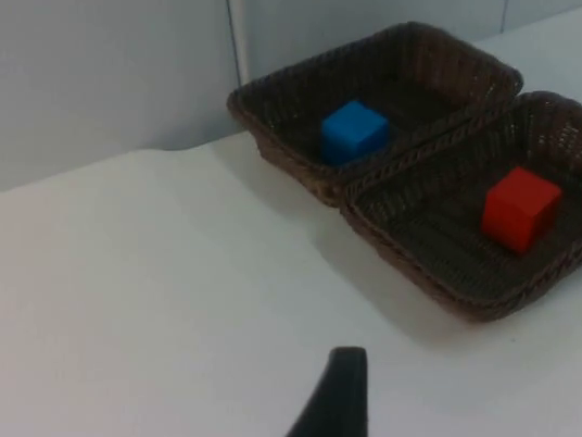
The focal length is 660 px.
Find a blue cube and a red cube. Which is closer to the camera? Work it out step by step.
Blue cube: pixel (354, 130), depth ≈ 66.7 cm
Red cube: pixel (521, 207), depth ≈ 58.5 cm
Compare the depths: 58.5 < 66.7
Closer: red cube
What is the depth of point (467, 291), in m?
0.575
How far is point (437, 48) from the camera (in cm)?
81.2
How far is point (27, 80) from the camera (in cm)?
65.5
